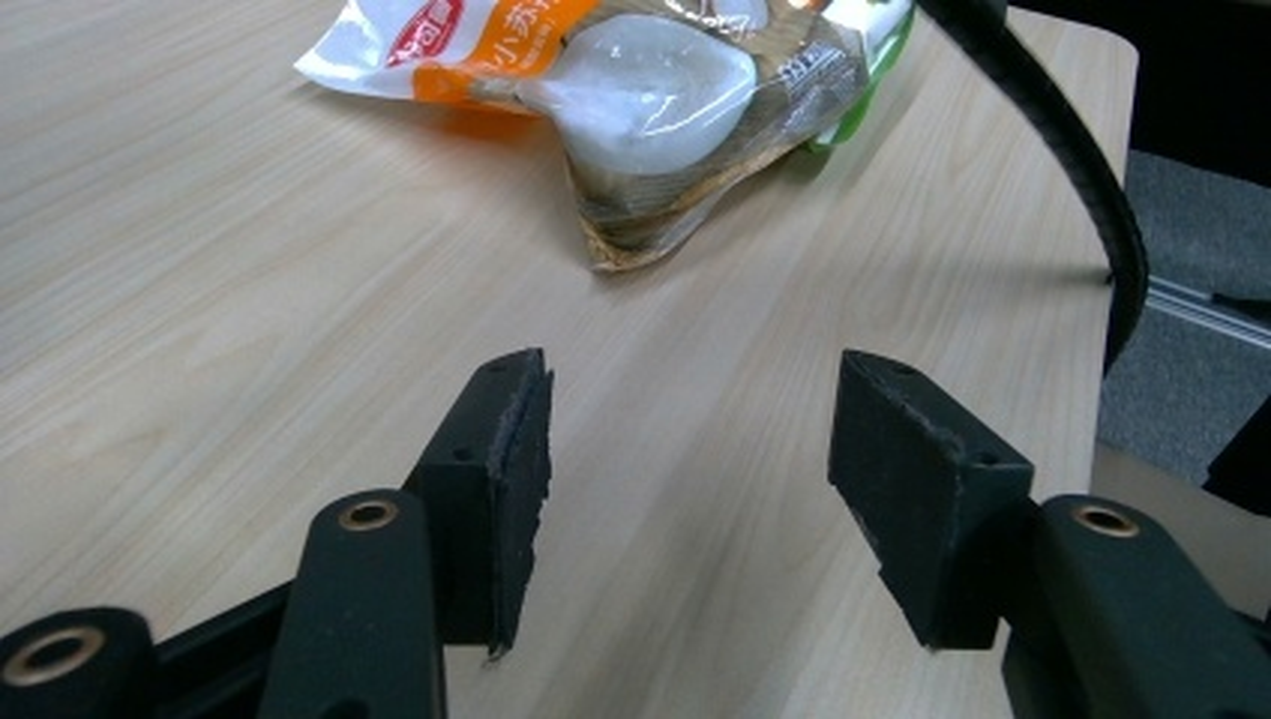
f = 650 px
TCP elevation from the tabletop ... 7cm
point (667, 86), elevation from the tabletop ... 4cm
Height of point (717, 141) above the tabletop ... 3cm
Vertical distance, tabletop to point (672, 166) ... 3cm
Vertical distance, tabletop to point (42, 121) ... 0cm
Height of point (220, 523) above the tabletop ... 0cm
